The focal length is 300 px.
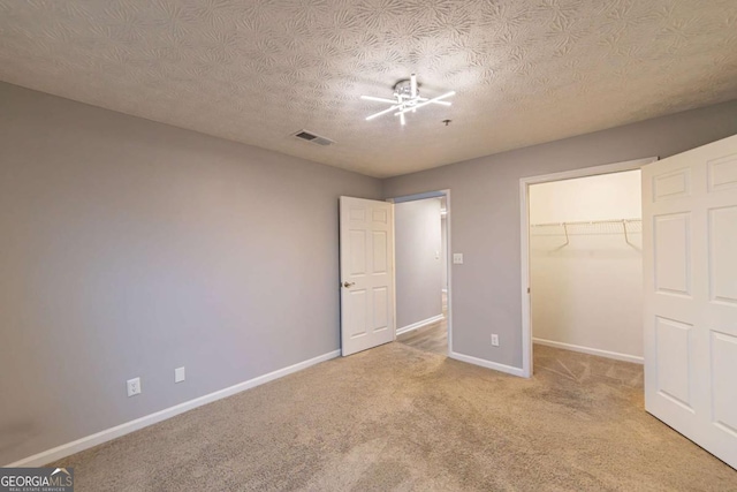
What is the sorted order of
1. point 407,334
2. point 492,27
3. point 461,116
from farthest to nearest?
point 407,334 > point 461,116 > point 492,27

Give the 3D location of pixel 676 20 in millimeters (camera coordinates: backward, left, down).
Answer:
(-1394, -1421, -1041)

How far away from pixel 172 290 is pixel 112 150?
114 cm

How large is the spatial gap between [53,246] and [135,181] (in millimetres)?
660

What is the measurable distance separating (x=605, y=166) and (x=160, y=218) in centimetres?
382

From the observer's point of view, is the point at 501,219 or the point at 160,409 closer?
the point at 160,409

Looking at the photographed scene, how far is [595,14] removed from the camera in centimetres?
135

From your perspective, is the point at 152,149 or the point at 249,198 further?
the point at 249,198

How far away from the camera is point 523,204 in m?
3.13

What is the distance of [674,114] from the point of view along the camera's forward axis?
237 centimetres

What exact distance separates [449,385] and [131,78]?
3.43 m

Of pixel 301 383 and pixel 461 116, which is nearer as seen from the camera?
pixel 461 116

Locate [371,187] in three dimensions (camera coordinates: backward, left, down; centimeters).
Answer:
(-436, -4, -85)

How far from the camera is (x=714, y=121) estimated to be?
7.32 ft

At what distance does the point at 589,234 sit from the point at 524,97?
2.54 m

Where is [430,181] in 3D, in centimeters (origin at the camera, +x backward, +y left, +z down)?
(-393, -80, -84)

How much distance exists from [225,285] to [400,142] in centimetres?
215

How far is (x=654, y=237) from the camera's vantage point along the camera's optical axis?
228 cm

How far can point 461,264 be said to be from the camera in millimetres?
3613

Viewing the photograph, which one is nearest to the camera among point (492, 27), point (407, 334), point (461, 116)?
point (492, 27)

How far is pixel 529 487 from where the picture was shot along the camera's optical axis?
1.66 meters

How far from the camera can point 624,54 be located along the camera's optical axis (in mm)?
1636

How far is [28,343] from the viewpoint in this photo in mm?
1901
